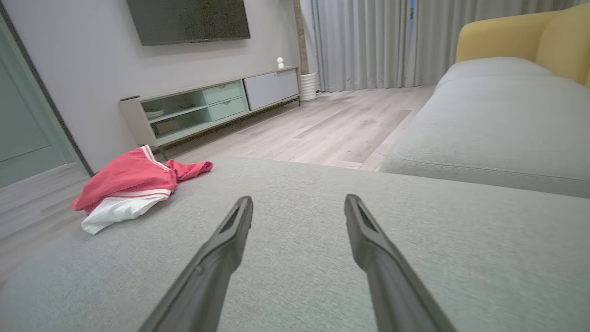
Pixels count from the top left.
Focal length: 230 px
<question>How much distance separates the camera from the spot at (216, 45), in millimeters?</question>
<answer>I'd estimate 2326 mm.</answer>
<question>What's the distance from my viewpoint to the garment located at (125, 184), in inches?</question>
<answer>I'd estimate 15 in.</answer>
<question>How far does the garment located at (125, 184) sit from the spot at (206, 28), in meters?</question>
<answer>Around 2.35 m, point to point.</answer>
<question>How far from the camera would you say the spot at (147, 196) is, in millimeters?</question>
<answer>That's 383 mm.</answer>
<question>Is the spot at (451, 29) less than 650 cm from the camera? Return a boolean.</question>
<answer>True</answer>
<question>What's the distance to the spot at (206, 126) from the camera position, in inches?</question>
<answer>80 in, roughly.</answer>
